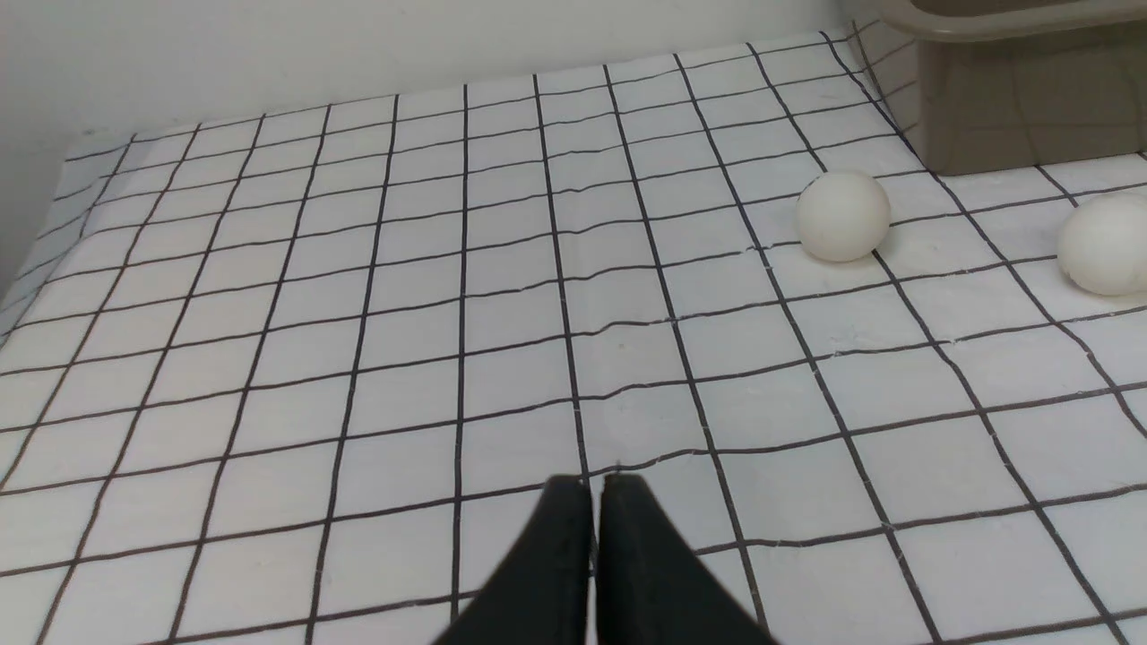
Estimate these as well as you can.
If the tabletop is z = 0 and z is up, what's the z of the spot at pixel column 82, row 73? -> 4.4 cm
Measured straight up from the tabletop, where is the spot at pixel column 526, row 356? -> 0.0 cm
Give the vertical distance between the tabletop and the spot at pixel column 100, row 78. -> 3.9 cm
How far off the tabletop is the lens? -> 23.6 cm
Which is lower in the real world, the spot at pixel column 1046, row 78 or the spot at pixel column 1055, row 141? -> The spot at pixel column 1055, row 141
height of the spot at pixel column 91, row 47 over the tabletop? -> 6.0 cm
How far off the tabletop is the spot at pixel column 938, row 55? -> 7.3 cm
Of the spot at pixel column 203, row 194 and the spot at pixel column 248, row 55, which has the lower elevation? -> The spot at pixel column 203, row 194
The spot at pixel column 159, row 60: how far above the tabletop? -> 4.5 cm
